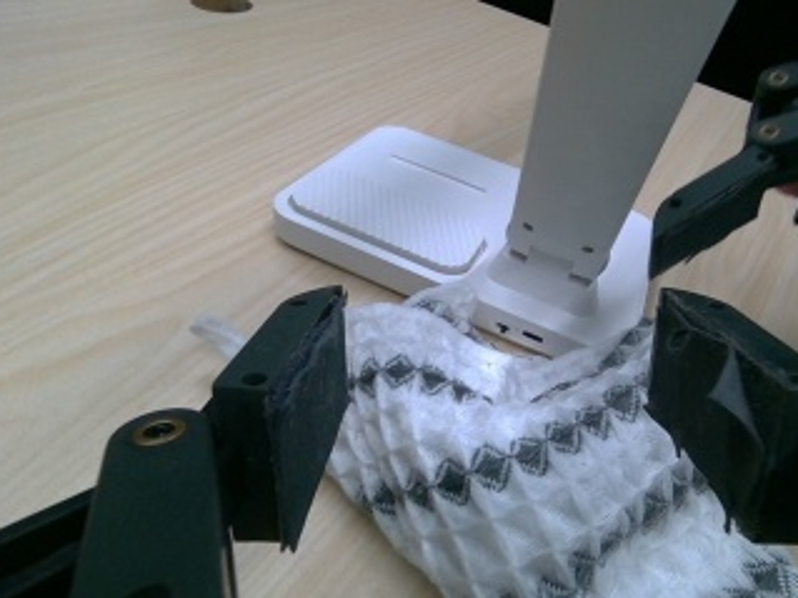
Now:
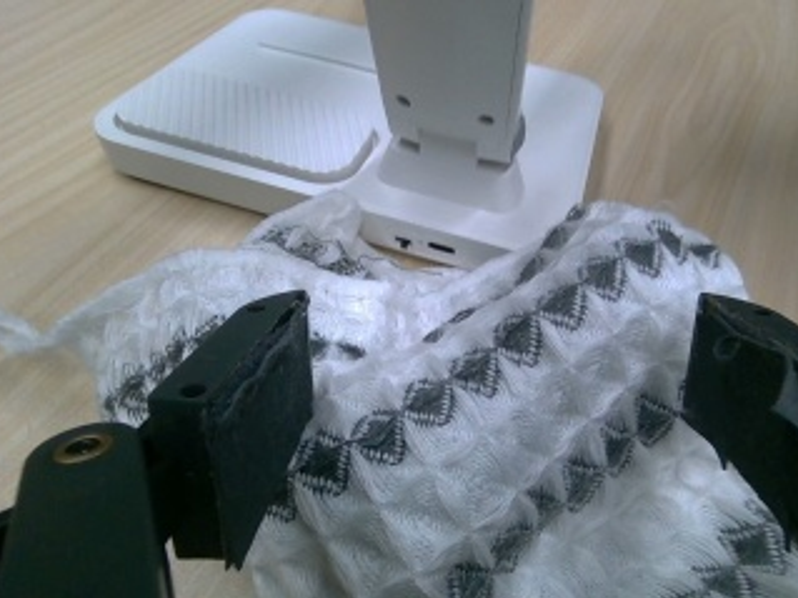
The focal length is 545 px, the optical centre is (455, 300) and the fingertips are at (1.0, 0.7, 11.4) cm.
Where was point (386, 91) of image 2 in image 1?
[516, 217]
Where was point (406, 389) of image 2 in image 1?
[514, 440]
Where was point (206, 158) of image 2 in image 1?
[355, 241]
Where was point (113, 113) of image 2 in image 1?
[288, 196]
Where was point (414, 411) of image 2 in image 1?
[520, 455]
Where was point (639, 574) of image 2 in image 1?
[684, 586]
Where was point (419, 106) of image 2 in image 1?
[539, 232]
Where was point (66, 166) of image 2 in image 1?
[239, 230]
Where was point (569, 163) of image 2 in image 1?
[632, 285]
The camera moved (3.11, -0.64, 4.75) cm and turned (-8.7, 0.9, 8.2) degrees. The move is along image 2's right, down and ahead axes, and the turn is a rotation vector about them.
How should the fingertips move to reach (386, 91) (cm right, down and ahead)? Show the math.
Match in image 1: (516, 217)
Lens distortion: small
Corrected for the turn = (516, 217) rotated by (8.7, -0.9, -8.2) degrees = (490, 122)
Shift in x = 490 − 386 = 104 px
Pixels from centre = 490 − 455 = 35 px
Depth = (focal length × move right − pixels from centre × move ahead) ÷ shift = (545 × 3.11 − 35 × 4.75) ÷ 104 = (1694.95 − 166.25) ÷ 104 = 1528.7 ÷ 104 = 14.7 cm
Right of the camera = (x − centre x) × depth ÷ focal length = (386 − 455) × 14.7 ÷ 545 = -1.9 cm
Down from the camera = (y − centre y) × depth ÷ focal length = (91 − 300) × 14.7 ÷ 545 = -5.6 cm
From the fingertips = (right, down, depth) − fingertips = (-1.9, -5.6, 14.7) − (1.0, 0.7, 11.4) = (-2.9, -6.3, 3.3) cm
If I closed now, would that point be between the fingertips? no
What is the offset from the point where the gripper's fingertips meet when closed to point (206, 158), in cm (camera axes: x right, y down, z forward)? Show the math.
Match in image 1: (355, 241)
Lens distortion: small
Corrected for the turn = (355, 241) rotated by (8.7, -0.9, -8.2) degrees = (330, 171)
Shift in x = 330 − 206 = 124 px
Pixels from centre = 330 − 455 = -125 px
Depth = (focal length × move right − pixels from centre × move ahead) ÷ shift = (545 × 3.11 − (-125) × 4.75) ÷ 124 = (1694.95 − (-593.75)) ÷ 124 = 2288.7 ÷ 124 = 18.5 cm
Right of the camera = (x − centre x) × depth ÷ focal length = (206 − 455) × 18.5 ÷ 545 = -8.5 cm
Down from the camera = (y − centre y) × depth ÷ focal length = (158 − 300) × 18.5 ÷ 545 = -4.8 cm
From the fingertips = (right, down, depth) − fingertips = (-8.5, -4.8, 18.5) − (1.0, 0.7, 11.4) = (-9.5, -5.5, 7.1) cm
If I closed now, would that point be between the fingertips? no
